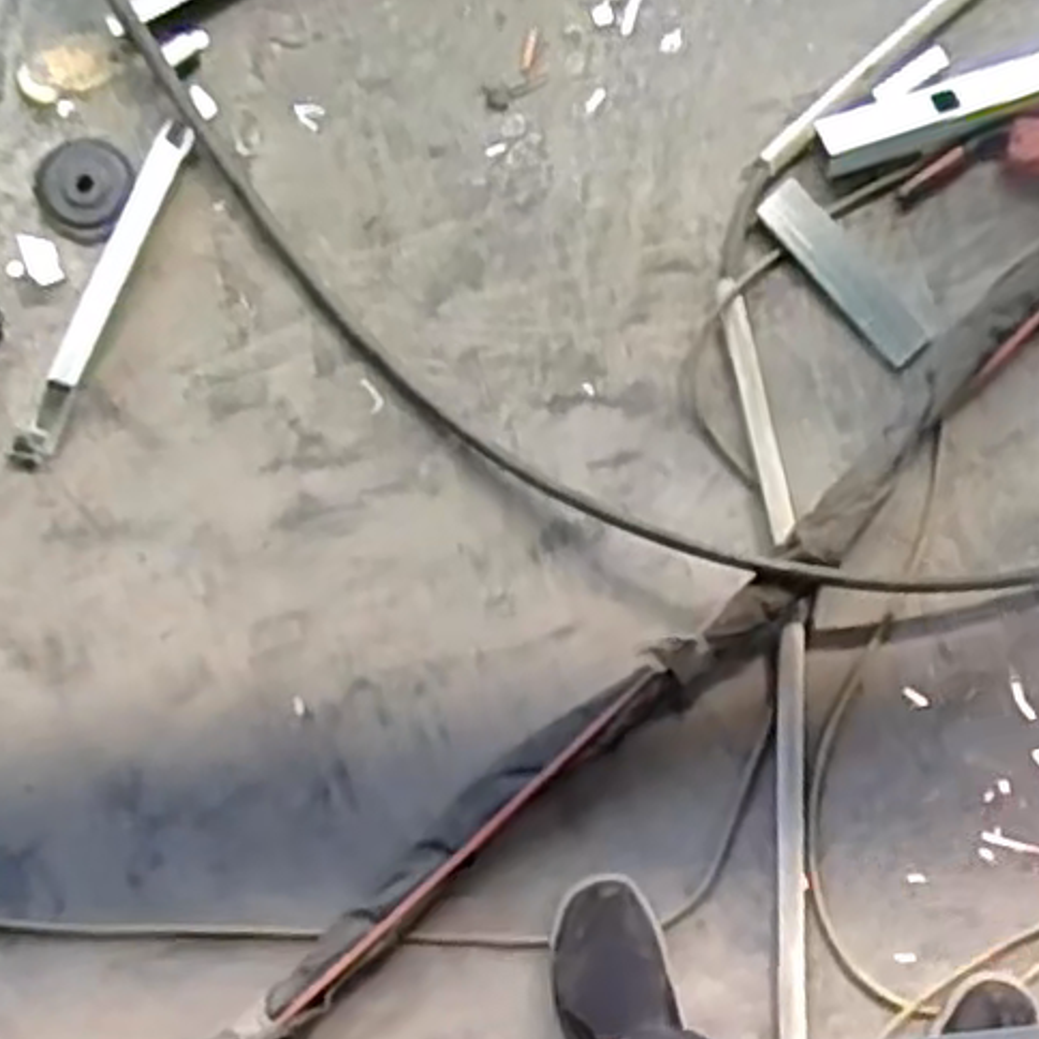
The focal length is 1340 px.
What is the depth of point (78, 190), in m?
1.203
